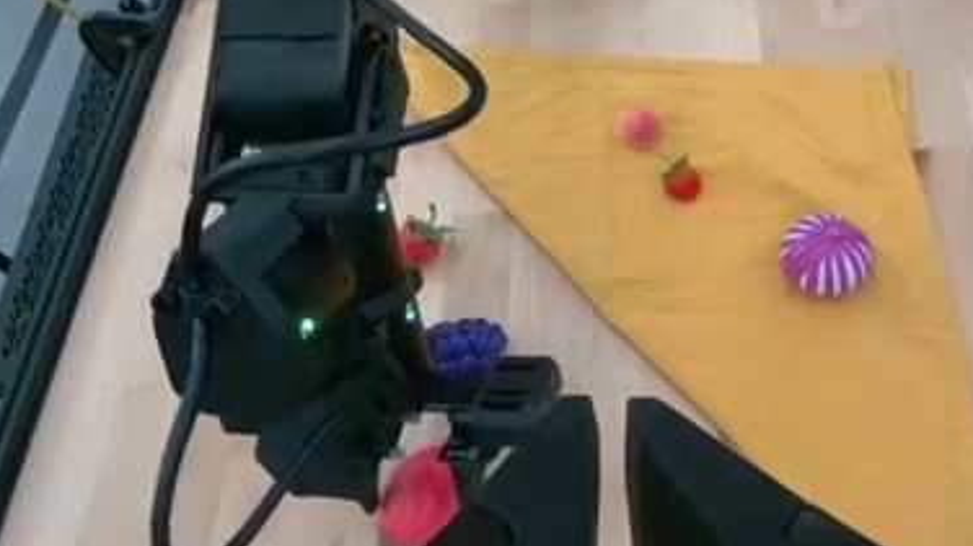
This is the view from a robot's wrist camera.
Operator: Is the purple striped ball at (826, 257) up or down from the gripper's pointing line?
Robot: down
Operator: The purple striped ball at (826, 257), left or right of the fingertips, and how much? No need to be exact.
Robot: right by 168mm
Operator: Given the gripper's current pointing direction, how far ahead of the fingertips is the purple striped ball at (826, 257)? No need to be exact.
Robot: 399mm
